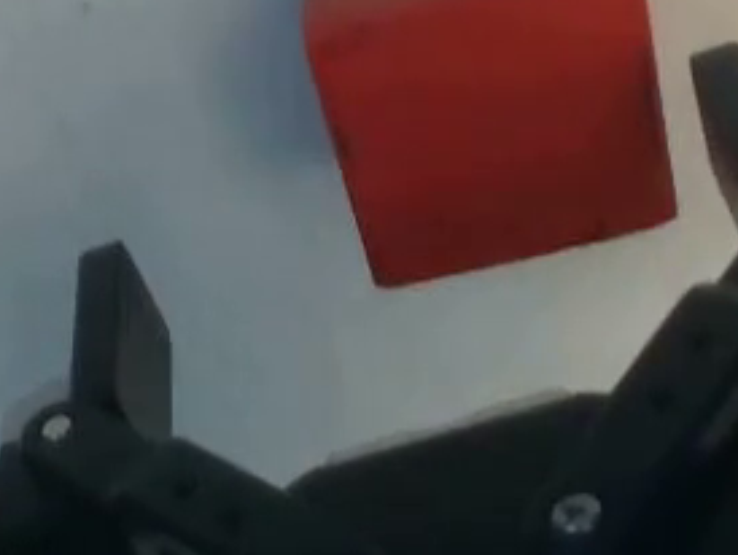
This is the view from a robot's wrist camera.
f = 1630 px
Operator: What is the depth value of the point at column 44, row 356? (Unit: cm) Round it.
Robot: 34 cm
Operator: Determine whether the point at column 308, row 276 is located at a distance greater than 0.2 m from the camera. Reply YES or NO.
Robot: YES
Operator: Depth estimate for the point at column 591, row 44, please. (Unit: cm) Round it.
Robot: 24 cm
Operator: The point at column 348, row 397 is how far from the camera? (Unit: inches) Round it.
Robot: 14 in
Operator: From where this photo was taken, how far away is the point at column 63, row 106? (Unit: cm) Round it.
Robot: 31 cm
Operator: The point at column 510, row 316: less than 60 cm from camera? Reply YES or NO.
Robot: YES
